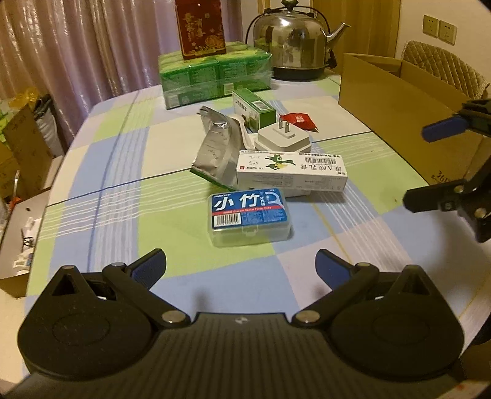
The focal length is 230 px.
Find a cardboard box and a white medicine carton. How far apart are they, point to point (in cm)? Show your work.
Cardboard box: pixel (392, 96), depth ≈ 29.7 cm
White medicine carton: pixel (297, 171), depth ≈ 24.2 cm
Difference in the image plane ≈ 23.9 cm
Depth difference = 29.7 - 24.2 = 5.5 cm
Distance = sqrt(difference in the image plane^2 + depth difference^2) = sqrt(23.9^2 + 5.5^2) = 24.5 cm
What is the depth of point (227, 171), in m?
0.27
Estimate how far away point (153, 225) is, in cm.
26.7
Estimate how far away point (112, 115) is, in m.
0.50
